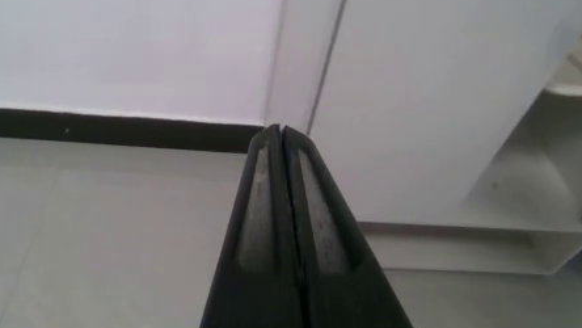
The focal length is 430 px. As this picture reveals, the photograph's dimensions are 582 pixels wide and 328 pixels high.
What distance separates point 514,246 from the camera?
2.664ft

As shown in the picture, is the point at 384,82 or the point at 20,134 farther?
the point at 20,134

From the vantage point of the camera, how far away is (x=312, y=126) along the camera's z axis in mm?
479

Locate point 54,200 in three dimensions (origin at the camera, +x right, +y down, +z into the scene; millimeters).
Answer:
(-409, 62, 693)

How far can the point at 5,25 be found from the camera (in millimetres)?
624

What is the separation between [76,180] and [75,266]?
0.562 feet

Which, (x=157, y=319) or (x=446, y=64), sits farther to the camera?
(x=157, y=319)

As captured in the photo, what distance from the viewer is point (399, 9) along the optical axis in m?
0.39

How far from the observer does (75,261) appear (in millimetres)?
631

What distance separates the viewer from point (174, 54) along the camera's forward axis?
0.70 m

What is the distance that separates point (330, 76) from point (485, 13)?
0.495ft

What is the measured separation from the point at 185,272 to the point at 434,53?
1.560 ft

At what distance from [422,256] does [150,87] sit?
559mm

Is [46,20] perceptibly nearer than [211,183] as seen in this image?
Yes

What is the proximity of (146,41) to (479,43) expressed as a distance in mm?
493

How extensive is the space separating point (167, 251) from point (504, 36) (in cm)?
54.6

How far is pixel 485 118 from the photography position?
508 millimetres

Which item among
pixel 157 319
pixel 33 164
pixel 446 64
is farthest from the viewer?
pixel 33 164

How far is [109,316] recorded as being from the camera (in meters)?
0.59

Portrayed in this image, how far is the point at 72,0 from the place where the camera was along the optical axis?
0.61 m

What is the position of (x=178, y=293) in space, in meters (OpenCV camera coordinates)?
(-0.173, 0.197, 0.637)

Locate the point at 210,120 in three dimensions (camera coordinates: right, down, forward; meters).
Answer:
(-0.156, -0.084, 0.798)

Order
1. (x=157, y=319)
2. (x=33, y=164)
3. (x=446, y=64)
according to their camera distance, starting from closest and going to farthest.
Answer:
(x=446, y=64)
(x=157, y=319)
(x=33, y=164)
